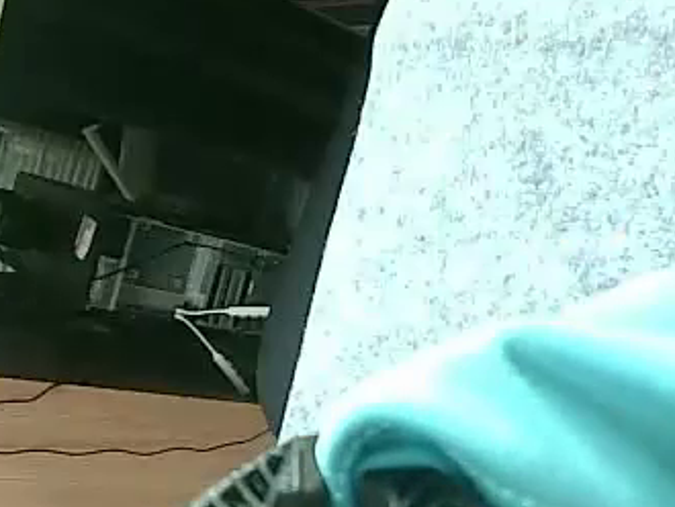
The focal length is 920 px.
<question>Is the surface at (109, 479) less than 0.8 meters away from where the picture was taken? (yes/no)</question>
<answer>No.</answer>
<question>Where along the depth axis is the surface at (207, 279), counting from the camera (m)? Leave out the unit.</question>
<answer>1.746</answer>
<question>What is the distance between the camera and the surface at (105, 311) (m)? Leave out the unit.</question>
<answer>1.608</answer>
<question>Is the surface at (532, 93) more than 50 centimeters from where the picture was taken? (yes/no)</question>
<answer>No.</answer>
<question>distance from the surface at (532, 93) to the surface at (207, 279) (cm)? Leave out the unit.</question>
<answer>146.7</answer>
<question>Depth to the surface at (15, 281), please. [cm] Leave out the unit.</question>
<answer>151.6</answer>
